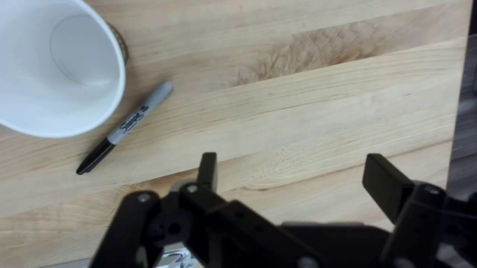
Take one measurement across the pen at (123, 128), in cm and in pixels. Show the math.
Real size ≈ 13.4 cm
Edges: (77, 174), (171, 83)
Apparent size = √((171 − 77)² + (174 − 83)²) = 131 px
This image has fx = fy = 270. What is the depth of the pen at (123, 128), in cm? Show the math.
Distance from the camera = focal length × real size / apparent size = 270 × 13.4 / 131 = 27.6 cm
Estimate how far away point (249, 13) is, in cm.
27.4
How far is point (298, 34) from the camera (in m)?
0.292
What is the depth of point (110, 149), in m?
0.281
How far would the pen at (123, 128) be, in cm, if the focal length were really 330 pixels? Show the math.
Distance from the camera = focal length × real size / apparent size = 330 × 13.4 / 131 = 33.8 cm
